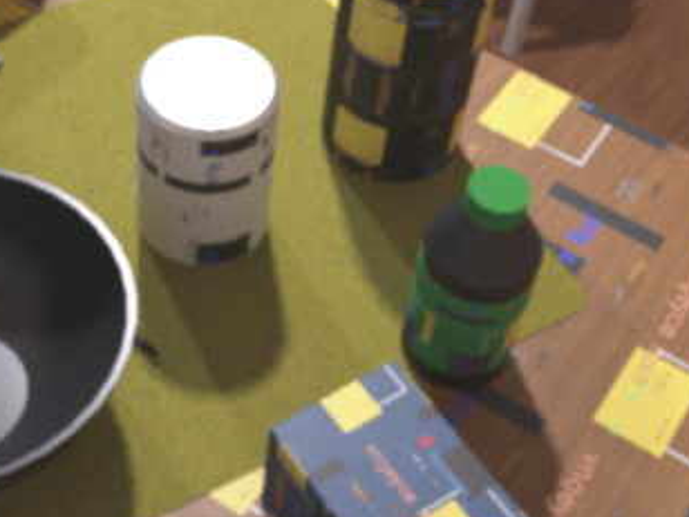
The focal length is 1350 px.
viewer distance to the surface at (430,249) - 25.8 inches.
camera depth of the surface at (101,70) - 32.8 inches.
true distance the surface at (101,70) to the surface at (168,130) - 7.5 inches.
depth of the surface at (168,130) - 26.1 inches.
camera range to the surface at (553,430) - 27.9 inches.
distance from camera to the surface at (112,336) - 25.9 inches.
distance from the surface at (112,336) to the surface at (430,249) - 6.3 inches.
